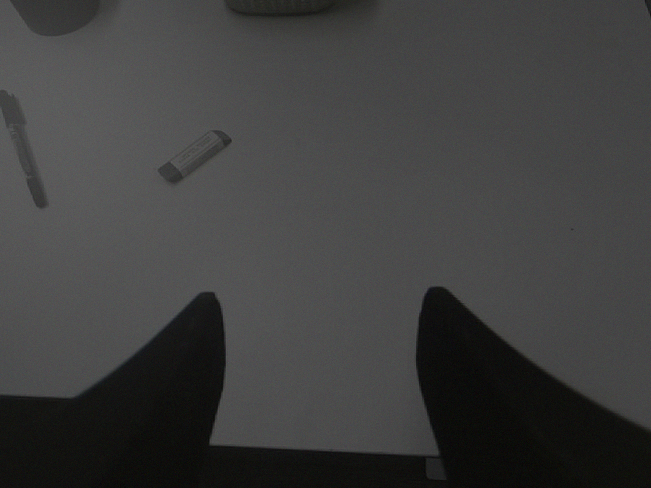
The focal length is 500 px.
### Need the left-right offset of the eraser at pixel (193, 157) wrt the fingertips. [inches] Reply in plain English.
Something like 3.9 inches to the left.

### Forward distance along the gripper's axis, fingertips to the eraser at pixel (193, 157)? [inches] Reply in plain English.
Around 11.7 inches forward.

